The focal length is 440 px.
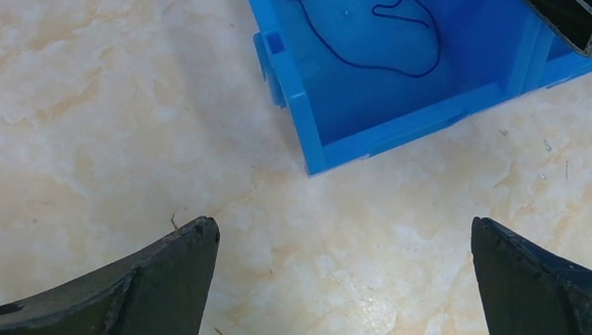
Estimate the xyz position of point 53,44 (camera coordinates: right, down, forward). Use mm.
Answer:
(-179, -92, 345)

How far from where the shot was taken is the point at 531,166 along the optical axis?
0.33m

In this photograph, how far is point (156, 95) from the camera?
0.34 m

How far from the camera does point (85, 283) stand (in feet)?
0.31

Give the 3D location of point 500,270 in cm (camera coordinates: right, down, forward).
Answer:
(5.6, 2.8, 11.4)

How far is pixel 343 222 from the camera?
328 millimetres

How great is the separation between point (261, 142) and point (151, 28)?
120 mm

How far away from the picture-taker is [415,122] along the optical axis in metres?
0.28

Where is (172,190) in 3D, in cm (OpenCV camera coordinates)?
(-8.9, 1.7, 33.2)

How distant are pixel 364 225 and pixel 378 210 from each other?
1.6cm

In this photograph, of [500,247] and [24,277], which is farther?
[24,277]

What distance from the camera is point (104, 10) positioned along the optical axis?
34.8 cm

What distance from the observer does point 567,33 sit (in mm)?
204

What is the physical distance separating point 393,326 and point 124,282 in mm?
268

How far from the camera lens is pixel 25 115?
0.34 m

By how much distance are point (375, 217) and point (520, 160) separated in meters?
0.13

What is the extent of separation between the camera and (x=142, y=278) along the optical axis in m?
0.10

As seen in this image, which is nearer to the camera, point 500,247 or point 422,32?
point 500,247

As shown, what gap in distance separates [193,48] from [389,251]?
215 mm

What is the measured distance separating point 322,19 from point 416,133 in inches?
4.75
